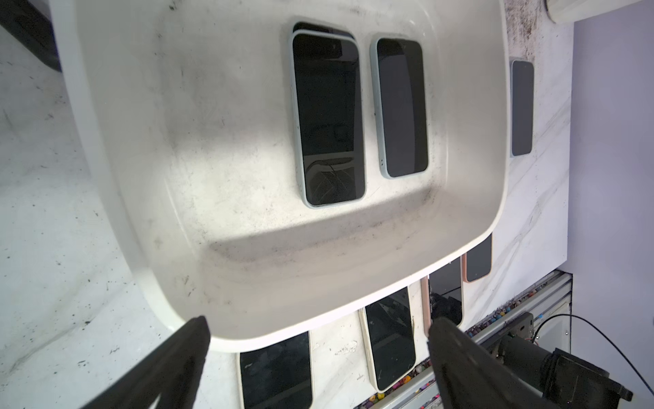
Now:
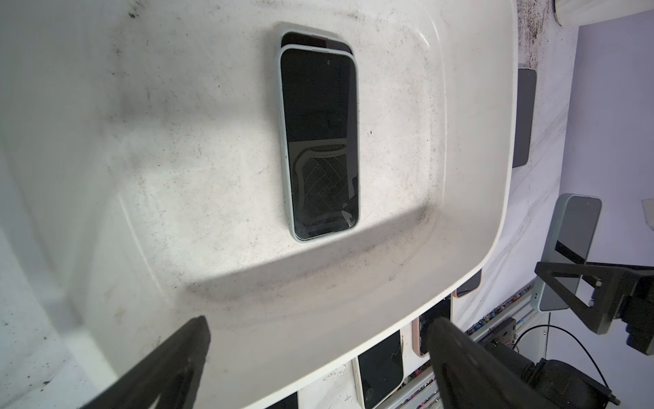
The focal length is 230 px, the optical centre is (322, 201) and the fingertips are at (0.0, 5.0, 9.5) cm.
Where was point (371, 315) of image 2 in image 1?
[377, 275]
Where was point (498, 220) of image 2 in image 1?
[500, 193]
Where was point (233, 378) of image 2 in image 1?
[251, 316]
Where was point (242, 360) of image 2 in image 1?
[260, 304]
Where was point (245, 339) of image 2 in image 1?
[262, 291]
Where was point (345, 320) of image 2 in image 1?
[354, 279]
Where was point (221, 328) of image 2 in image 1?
[240, 282]
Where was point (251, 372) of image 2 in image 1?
[268, 312]
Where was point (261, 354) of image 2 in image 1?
[277, 301]
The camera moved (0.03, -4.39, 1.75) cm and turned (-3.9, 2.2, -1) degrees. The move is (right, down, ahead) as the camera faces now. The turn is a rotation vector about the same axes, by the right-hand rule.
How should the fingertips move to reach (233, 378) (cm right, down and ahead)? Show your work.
Same point in image 1: (251, 316)
Lens distortion: small
Without the rotation = (251, 316) rotated by (3.9, -2.2, 1) degrees = (242, 297)
Disparity in y = 297 - 378 = -81 px
Pixels from centre = 297 - 201 = 96 px
Depth = (focal length × move down - pixels from centre × move ahead) / disparity = (230 × (-4.39) - 96 × 1.75) / (-81) = (-1009.7 - 168) / (-81) = -1177.7 / (-81) = 14.5 cm
Right of the camera ≈ -5.6 cm
Down from the camera ≈ 10.4 cm
From the fingertips = (right, down, depth) - fingertips = (-5.6, 10.4, 14.5) - (0.0, 5.0, 9.5) = (-5.6, 5.4, 5.0) cm
Between the fingers? no
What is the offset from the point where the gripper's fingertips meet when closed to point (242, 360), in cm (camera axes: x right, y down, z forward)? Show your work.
Same point in image 1: (260, 304)
Lens distortion: small
Without the rotation = (260, 304) rotated by (3.9, -2.2, 1) degrees = (251, 286)
Disparity in y = 286 - 360 = -74 px
Pixels from centre = 286 - 201 = 85 px
Depth = (focal length × move down - pixels from centre × move ahead) / disparity = (230 × (-4.39) - 85 × 1.75) / (-74) = (-1009.7 - 148.75) / (-74) = -1158.45 / (-74) = 15.7 cm
Right of the camera ≈ -5.4 cm
Down from the camera ≈ 10.2 cm
From the fingertips = (right, down, depth) - fingertips = (-5.4, 10.2, 15.7) - (0.0, 5.0, 9.5) = (-5.4, 5.2, 6.2) cm
Between the fingers? no
